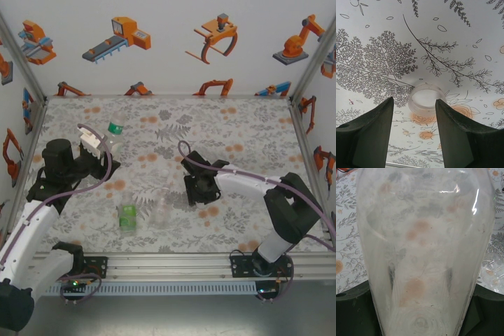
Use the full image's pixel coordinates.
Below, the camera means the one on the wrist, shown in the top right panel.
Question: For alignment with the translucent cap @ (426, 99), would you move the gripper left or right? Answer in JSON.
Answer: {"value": "right"}

